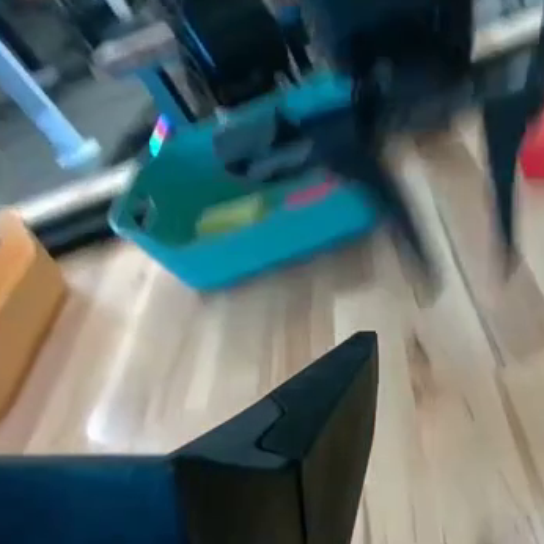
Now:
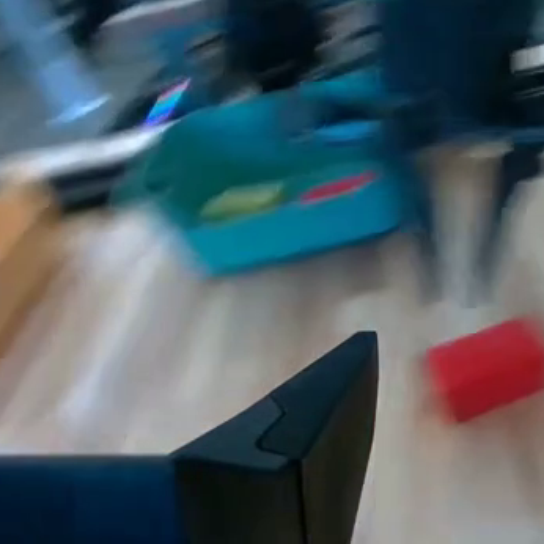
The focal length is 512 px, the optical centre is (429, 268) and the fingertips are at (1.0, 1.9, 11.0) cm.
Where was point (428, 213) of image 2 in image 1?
[404, 203]
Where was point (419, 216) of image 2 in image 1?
[395, 208]
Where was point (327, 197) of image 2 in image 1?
[304, 201]
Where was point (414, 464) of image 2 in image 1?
[415, 456]
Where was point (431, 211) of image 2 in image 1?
[407, 201]
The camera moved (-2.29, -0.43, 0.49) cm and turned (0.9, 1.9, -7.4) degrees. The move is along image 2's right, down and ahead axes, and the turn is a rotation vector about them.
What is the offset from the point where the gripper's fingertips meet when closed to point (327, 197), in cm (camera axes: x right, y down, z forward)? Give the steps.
Match in image 1: (304, 201)
Lens distortion: small
With the camera's turn undone = (304, 201) rotated by (-0.9, -1.9, 7.4) degrees = (295, 192)
Shift in x = 295 - 327 = -32 px
Pixels from centre = 295 - 429 = -134 px
Depth = (focal length * move right - pixels from centre * move ahead) / shift = (512 * (-2.29) - (-134) * 0.49) / (-32) = (-1172.48 - (-65.66)) / (-32) = -1106.82 / (-32) = 34.6 cm
Right of the camera = (x - centre x) * depth / focal length = (327 - 429) * 34.6 / 512 = -6.9 cm
Down from the camera = (y - centre y) * depth / focal length = (197 - 268) * 34.6 / 512 = -4.8 cm
From the fingertips = (right, down, depth) - fingertips = (-6.9, -4.8, 34.6) - (1.0, 1.9, 11.0) = (-7.9, -6.7, 23.6) cm
Between the fingers? no
